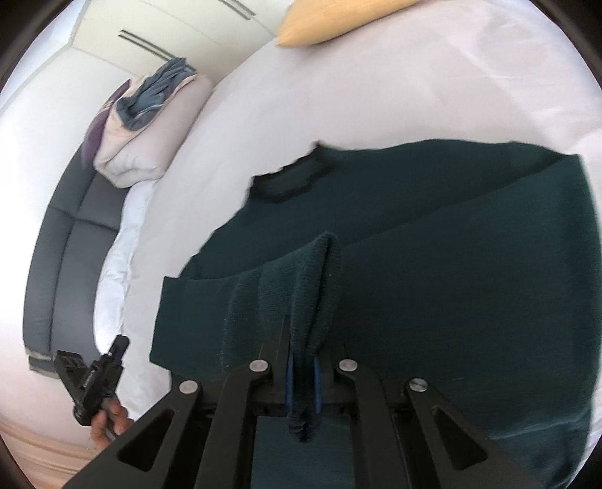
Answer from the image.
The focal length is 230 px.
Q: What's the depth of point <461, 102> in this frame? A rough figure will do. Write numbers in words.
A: thirteen centimetres
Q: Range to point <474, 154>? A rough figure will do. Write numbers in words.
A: twelve centimetres
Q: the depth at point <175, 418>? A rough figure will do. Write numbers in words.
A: five centimetres
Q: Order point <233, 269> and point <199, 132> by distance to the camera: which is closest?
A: point <233, 269>
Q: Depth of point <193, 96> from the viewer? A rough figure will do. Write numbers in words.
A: eighty-six centimetres
